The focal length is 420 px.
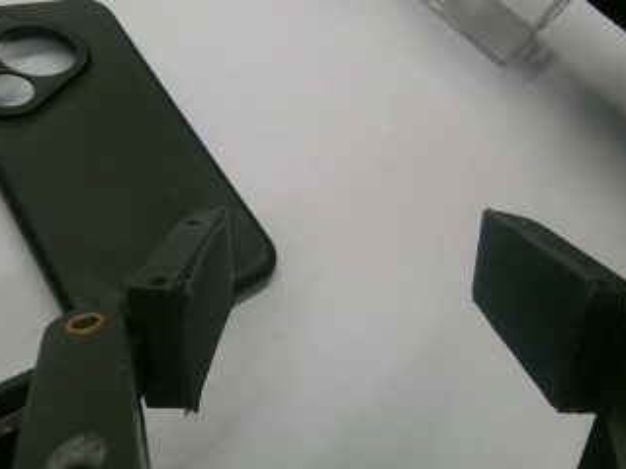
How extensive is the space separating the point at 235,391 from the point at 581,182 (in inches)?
10.59

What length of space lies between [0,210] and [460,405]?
0.195 meters

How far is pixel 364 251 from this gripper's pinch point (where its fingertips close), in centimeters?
8.8

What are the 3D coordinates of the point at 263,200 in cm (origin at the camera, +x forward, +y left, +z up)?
(19.3, 2.3, 1.6)

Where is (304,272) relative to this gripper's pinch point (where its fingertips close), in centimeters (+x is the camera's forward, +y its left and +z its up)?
(7.0, 1.3, -1.0)

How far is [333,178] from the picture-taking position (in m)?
0.214

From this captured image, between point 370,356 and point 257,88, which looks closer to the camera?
point 370,356

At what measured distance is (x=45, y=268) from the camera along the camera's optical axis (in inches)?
5.56

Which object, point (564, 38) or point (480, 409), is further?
point (564, 38)

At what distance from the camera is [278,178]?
0.202 m

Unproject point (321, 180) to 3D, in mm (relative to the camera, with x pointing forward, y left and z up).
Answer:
(211, -4, 27)

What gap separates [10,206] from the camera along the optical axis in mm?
147

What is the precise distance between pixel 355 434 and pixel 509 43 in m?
0.332

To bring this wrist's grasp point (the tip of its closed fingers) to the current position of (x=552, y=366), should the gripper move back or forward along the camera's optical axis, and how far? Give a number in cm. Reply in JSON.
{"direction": "back", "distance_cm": 3.3}

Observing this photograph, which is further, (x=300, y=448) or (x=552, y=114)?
(x=552, y=114)

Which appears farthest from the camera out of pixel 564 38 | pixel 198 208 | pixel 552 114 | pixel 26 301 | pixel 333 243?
pixel 564 38

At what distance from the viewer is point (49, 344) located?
0.207 ft

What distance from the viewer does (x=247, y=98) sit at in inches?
8.65

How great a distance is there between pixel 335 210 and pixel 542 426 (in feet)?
0.440

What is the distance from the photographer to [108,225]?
153mm

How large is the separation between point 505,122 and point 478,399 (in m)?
0.196

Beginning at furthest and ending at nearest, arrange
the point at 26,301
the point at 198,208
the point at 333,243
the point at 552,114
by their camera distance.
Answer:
the point at 552,114
the point at 333,243
the point at 198,208
the point at 26,301

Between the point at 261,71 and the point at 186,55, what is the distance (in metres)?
0.040

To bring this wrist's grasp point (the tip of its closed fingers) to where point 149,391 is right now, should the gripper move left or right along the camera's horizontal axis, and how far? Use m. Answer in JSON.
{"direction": "left", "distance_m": 0.038}

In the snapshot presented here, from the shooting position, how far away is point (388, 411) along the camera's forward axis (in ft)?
0.546

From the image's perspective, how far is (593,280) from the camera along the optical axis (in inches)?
2.84

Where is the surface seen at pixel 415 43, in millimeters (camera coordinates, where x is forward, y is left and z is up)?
(300, -73, 136)
